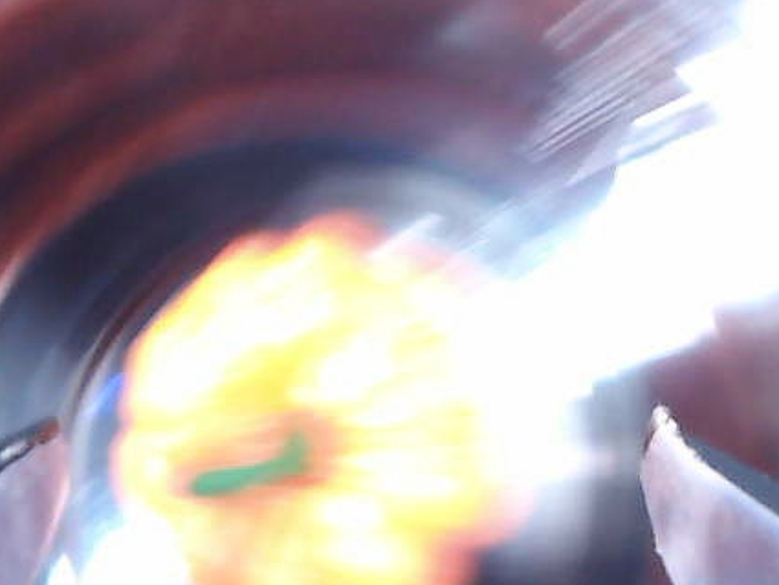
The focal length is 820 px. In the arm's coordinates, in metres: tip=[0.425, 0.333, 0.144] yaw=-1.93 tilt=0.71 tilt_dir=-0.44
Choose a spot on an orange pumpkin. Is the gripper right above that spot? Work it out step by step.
Orange pumpkin: at (308, 470)
Where the gripper would land: (349, 453)
Error right in the picture ≈ -0.007 m
Error up in the picture ≈ -0.002 m
Picture right, in the arm's axes = (cos(yaw), sin(yaw)) = (cos(-1.93), sin(-1.93)) = (-0.352, -0.936)
Picture up, in the arm's axes = (-sin(yaw), cos(yaw)) = (0.936, -0.352)
Move = error right * picture right + error up * picture up = -0.007 * (-0.352, -0.936) + (-0.002) * (0.936, -0.352) = (0.001, 0.007) m
Target = tip + move = (0.425, 0.333) + (0.001, 0.007) = (0.426, 0.340) m
Distance to move = sqrt(0.001^2 + 0.007^2) = 0.007 m
Lined up (within 0.02 m)? 0.007 < 0.02, so yes
